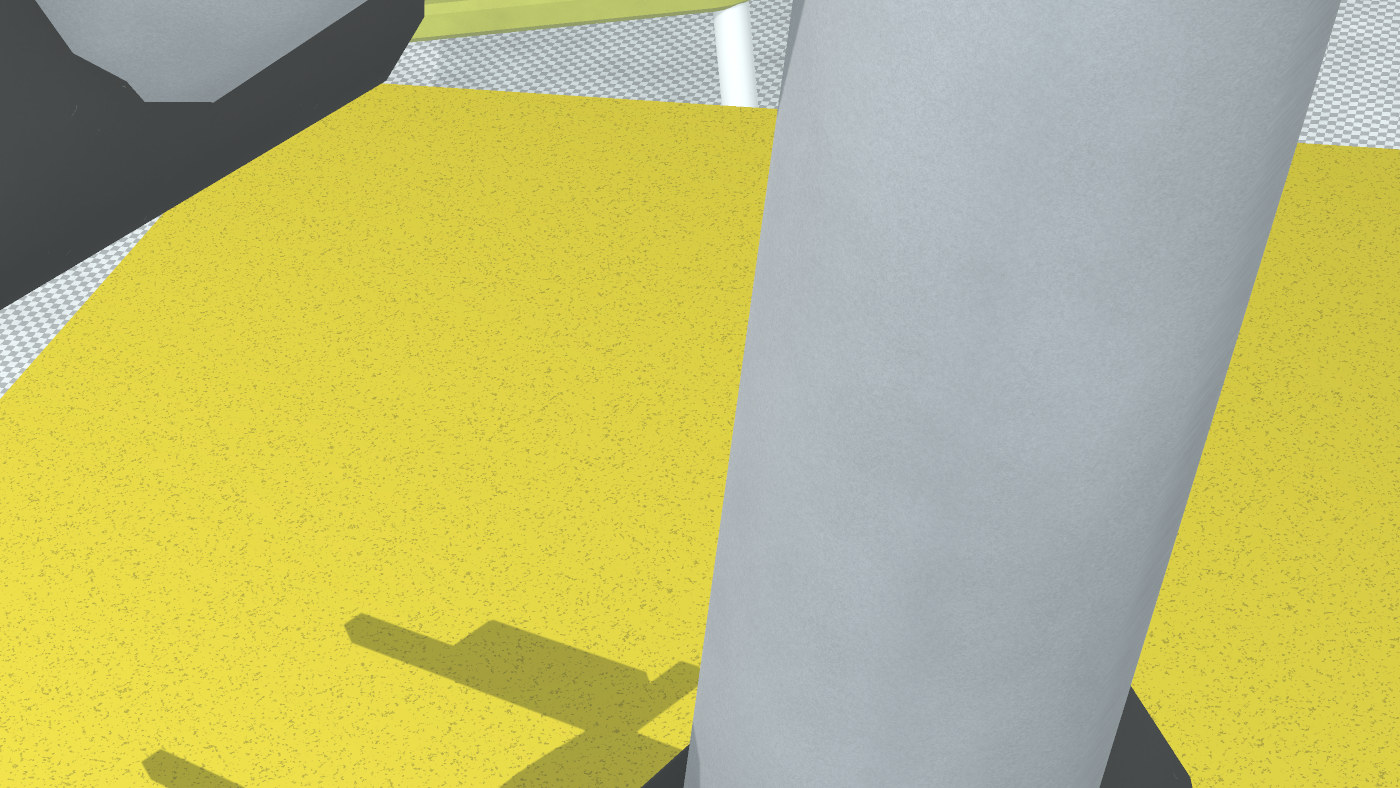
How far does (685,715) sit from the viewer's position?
2.692 feet

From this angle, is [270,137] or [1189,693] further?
[1189,693]

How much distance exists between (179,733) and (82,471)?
0.521 ft

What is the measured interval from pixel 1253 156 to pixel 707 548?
0.54m

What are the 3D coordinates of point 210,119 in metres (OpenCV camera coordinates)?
(-0.085, -0.048, 0.463)

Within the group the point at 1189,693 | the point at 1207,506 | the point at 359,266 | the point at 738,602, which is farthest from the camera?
the point at 359,266

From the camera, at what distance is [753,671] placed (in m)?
0.45

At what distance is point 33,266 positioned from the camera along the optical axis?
452 millimetres

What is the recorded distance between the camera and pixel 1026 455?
0.39m

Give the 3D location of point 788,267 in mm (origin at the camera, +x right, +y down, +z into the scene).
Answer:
(13, -19, 395)

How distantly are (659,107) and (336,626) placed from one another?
35.5 centimetres

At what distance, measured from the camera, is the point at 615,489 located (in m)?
0.92

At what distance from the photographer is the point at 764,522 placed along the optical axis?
0.42 m

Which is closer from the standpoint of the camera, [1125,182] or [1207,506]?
[1125,182]

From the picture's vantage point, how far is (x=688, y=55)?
2.90 m

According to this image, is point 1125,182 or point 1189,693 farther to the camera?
point 1189,693

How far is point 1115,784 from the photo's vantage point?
1.689ft

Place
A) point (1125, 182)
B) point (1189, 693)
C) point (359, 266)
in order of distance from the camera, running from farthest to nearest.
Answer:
point (359, 266) → point (1189, 693) → point (1125, 182)

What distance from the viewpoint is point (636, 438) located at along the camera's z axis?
0.94m

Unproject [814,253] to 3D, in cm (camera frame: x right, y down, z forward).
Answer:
(1.7, -2.0, 38.6)

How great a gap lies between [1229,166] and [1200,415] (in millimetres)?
58

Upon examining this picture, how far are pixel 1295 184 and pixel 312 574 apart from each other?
16.50 inches

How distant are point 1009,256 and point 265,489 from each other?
61.1 cm
